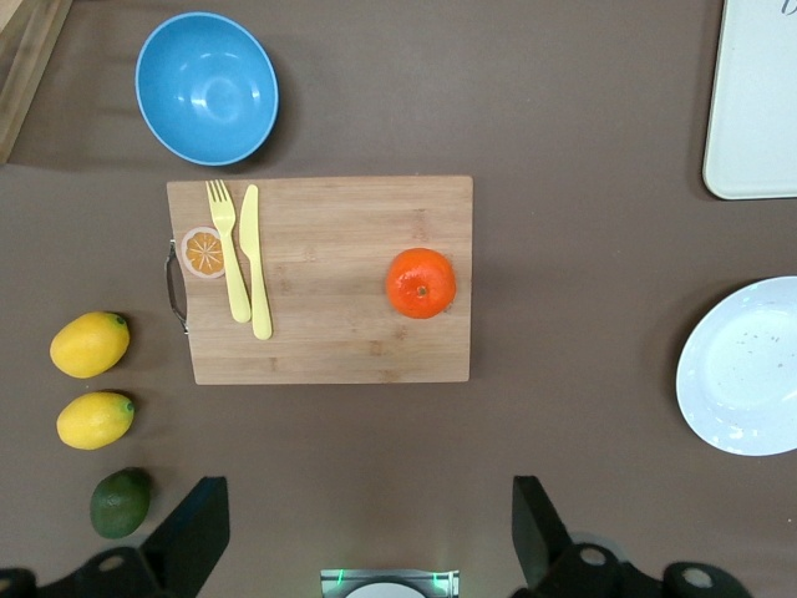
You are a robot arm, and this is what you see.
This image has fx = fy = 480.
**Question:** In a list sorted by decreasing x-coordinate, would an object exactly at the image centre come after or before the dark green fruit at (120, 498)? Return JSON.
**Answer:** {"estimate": "before"}

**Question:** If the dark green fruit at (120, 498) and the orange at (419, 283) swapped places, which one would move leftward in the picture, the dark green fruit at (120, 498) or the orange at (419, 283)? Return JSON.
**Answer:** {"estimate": "the orange"}

